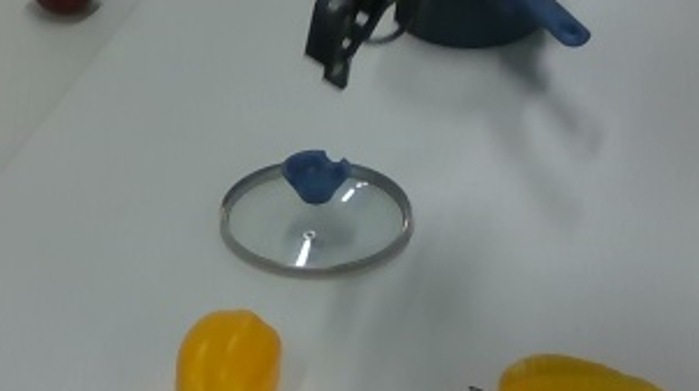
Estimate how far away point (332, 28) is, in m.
1.067
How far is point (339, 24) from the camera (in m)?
1.059
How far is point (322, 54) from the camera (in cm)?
109.6
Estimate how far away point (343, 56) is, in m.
1.105
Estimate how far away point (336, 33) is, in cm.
106.6
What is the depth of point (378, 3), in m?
1.084
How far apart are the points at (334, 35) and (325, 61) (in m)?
0.031
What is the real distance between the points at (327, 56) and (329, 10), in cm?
4.2
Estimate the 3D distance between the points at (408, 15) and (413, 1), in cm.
1.8
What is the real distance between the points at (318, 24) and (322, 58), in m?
0.032
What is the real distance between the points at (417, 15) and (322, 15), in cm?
13.3
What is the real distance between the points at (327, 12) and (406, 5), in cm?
13.4
